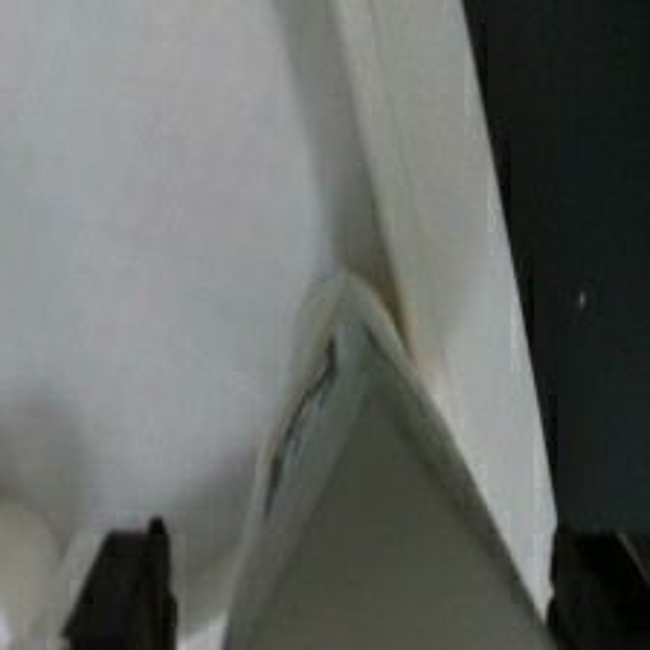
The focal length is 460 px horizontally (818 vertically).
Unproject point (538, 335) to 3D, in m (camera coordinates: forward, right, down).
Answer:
(0.145, 0.066, 0.003)

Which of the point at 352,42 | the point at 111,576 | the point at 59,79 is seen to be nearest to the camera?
the point at 111,576

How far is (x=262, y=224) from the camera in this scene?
13.9 centimetres

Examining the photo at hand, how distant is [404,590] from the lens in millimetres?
54

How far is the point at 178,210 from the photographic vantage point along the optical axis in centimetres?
13.8

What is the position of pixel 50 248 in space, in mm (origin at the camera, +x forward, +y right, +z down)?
(138, -84, -12)

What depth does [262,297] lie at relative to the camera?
0.462 ft

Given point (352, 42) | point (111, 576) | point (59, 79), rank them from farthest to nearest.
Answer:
point (59, 79), point (352, 42), point (111, 576)

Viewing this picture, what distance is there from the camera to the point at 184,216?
0.138 m

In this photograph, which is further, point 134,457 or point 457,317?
point 134,457

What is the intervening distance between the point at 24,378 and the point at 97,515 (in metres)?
0.032

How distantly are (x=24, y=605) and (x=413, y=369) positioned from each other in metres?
0.120

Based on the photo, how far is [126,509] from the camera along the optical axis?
0.147 m

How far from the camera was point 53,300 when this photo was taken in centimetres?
14.0

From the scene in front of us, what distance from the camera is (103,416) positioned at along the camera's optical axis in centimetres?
14.4

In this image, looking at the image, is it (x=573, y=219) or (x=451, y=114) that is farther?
(x=573, y=219)

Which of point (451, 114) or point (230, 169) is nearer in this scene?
point (451, 114)

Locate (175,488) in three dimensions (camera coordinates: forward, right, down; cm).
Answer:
(14.6, -4.9, 3.0)

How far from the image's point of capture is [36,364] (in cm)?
14.2

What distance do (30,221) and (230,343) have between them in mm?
62

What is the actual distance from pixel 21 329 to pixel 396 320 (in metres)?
0.114

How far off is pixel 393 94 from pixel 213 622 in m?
0.103

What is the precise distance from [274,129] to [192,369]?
0.049 m
